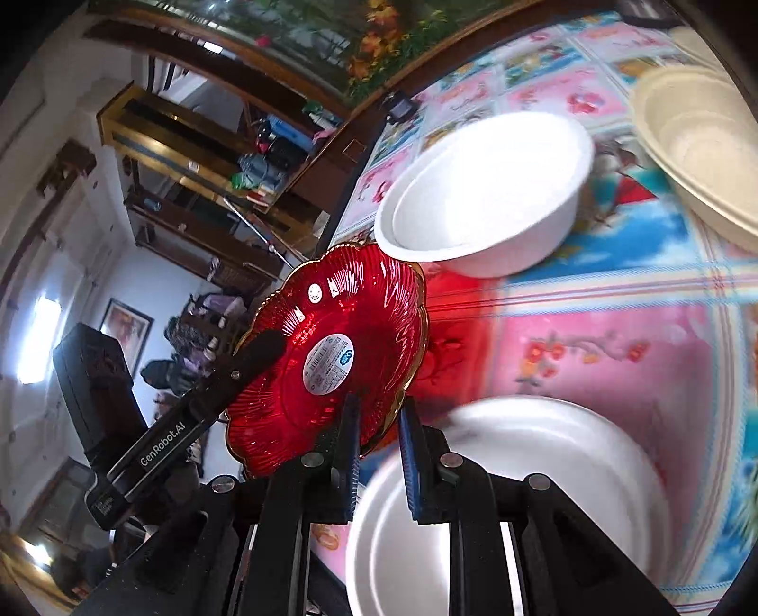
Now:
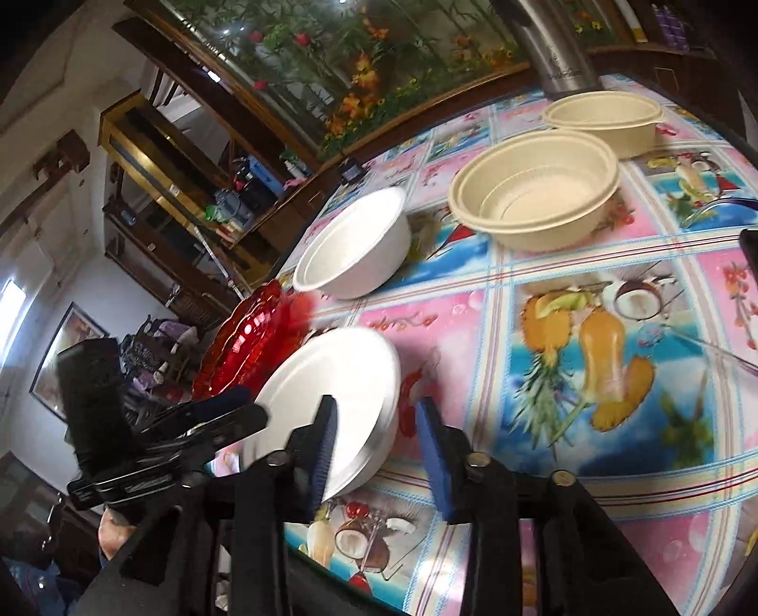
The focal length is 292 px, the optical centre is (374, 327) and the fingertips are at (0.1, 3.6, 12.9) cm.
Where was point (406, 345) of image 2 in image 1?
[608, 393]
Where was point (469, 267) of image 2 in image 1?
[671, 257]
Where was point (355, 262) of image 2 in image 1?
[515, 232]
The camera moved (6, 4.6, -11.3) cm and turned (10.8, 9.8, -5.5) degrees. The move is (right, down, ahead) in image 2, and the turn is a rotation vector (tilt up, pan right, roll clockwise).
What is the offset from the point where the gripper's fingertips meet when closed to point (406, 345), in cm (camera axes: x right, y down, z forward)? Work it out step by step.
Same point in image 1: (608, 393)
Lens distortion: too large to triangulate
Estimated depth ≈ 22.0 cm
Right of the camera = (x - centre x) * depth / focal length = (406 - 374) * 22.0 / 292 = 2.4 cm
Down from the camera = (y - centre y) * depth / focal length = (345 - 327) * 22.0 / 292 = 1.4 cm
From the fingertips = (right, down, depth) - fingertips = (2.4, 1.4, 22.0) - (0.1, 3.6, 12.9) = (2.3, -2.2, 9.1) cm
Between the fingers? no
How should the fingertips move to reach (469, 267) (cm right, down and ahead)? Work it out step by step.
Same point in image 1: (671, 257)
Lens distortion: too large to triangulate
Estimated depth ≈ 22.5 cm
Right of the camera ≈ 7.8 cm
Down from the camera ≈ -4.9 cm
From the fingertips = (right, down, depth) - fingertips = (7.8, -4.9, 22.5) - (0.1, 3.6, 12.9) = (7.7, -8.5, 9.6) cm
Between the fingers? no
